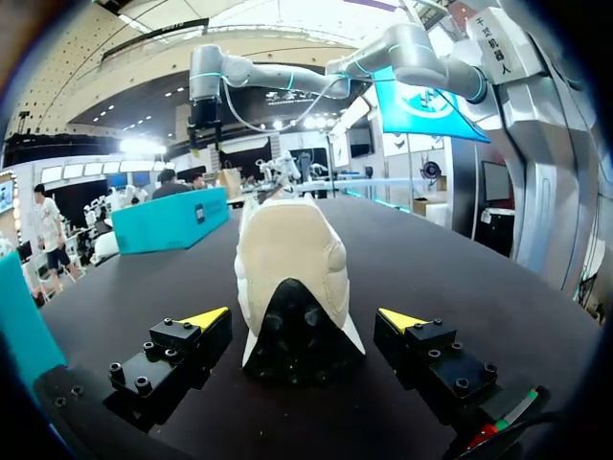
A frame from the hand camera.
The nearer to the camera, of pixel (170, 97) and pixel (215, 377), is pixel (215, 377).
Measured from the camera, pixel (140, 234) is 433 mm away.
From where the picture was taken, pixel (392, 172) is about 4491 mm away.
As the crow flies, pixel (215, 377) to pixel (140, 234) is 514 mm.
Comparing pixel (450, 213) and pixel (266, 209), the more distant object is pixel (450, 213).
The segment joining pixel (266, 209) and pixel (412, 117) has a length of 1569 mm.
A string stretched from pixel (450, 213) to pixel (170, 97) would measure 7222 mm.
